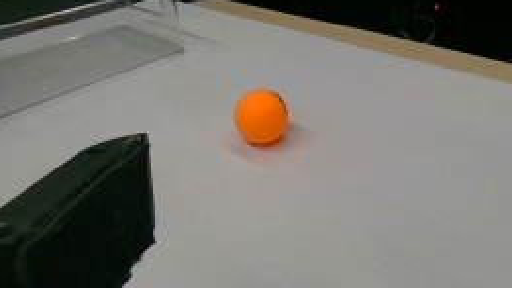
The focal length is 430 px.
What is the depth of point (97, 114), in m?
0.372
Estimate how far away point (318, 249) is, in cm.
23.2
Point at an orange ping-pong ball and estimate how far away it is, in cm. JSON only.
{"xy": [261, 110], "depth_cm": 30.1}
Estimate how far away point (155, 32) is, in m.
0.454
